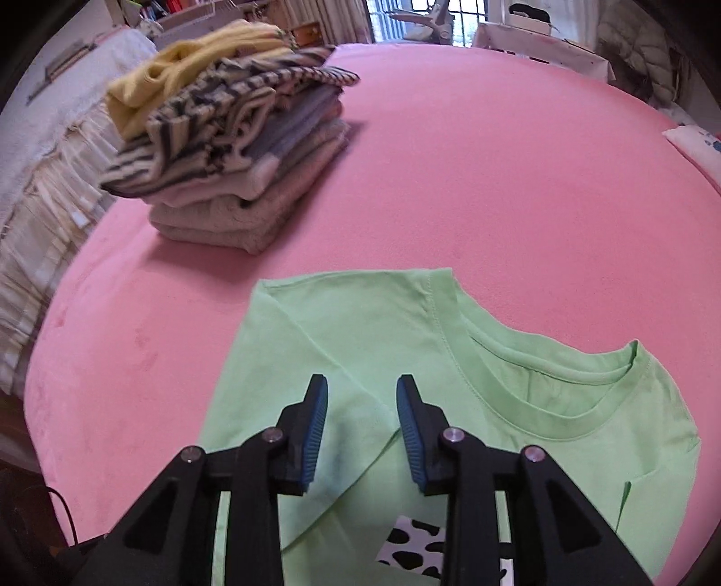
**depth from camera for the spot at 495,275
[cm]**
The depth is 18.8 cm.

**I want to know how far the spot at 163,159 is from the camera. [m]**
It's roughly 0.133 m from the lens.

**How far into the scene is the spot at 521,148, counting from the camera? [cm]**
I'd estimate 25.6 cm.

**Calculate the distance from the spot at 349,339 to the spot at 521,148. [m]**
Around 0.309 m, point to point.

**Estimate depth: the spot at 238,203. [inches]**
Maybe 8.1 in.

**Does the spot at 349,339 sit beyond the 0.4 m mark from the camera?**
No.

